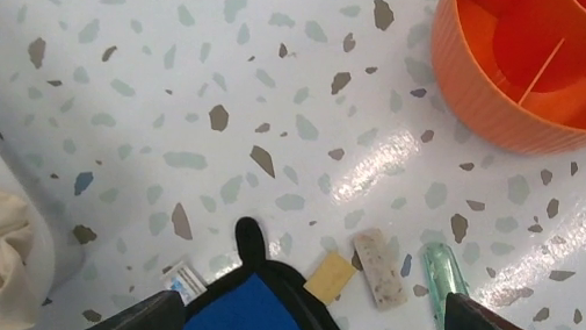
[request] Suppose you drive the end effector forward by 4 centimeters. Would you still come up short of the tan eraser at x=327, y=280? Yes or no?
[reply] Yes.
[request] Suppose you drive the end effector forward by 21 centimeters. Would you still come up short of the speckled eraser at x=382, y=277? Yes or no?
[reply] No.
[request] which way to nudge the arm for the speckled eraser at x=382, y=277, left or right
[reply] right
